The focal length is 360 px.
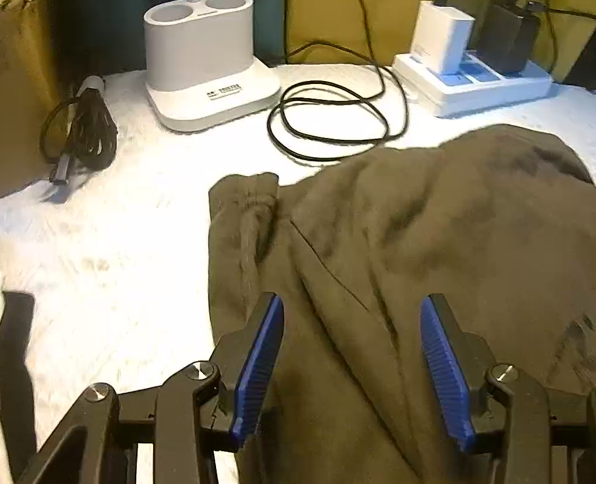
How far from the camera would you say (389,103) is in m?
0.280

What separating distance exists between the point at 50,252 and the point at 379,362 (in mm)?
191

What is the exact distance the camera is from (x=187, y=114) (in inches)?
9.54

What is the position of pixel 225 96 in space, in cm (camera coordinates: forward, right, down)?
(25.6, -5.8, -11.0)

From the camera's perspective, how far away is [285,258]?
0.171 metres

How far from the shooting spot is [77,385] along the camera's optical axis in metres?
0.141

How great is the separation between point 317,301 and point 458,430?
0.087 metres

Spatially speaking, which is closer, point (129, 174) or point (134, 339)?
point (134, 339)

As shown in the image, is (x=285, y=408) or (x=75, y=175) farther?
(x=75, y=175)

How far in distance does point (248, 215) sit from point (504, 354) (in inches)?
5.52

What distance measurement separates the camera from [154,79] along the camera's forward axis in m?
0.253

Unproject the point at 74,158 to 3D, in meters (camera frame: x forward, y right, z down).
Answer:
(0.208, -0.156, -0.052)

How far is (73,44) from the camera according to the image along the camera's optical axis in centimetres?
24.2

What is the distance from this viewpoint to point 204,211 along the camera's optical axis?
0.205m

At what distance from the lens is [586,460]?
0.158 feet

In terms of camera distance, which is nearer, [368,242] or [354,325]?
[354,325]

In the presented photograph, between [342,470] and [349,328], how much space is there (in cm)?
5.8

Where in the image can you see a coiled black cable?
[331, 116]
